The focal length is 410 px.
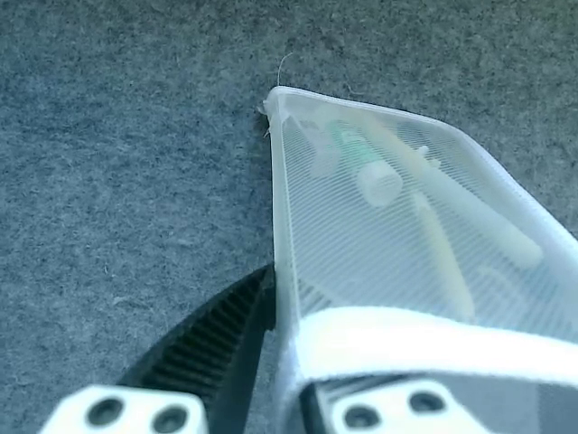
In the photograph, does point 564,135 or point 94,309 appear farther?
point 564,135

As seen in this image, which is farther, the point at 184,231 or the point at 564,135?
the point at 564,135

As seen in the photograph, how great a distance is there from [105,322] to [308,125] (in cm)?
17.5

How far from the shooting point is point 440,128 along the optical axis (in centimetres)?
27.6

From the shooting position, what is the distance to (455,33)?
11.13 inches

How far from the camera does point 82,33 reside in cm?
26.6

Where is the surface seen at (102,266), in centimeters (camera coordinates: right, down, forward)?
(-11.7, 3.1, 25.6)

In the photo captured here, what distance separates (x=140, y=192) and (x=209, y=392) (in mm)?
201

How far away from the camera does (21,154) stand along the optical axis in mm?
258

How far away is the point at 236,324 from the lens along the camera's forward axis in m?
0.11

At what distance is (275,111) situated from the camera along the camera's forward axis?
262 millimetres

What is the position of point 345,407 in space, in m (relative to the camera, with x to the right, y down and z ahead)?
(0.010, 0.034, 0.073)

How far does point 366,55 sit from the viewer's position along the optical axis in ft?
0.91

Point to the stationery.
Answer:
(433, 235)

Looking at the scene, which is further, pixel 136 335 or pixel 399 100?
pixel 399 100

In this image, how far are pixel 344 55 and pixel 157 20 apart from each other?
126 mm

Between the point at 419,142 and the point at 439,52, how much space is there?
0.232ft

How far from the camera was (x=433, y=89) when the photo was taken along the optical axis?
10.97 inches
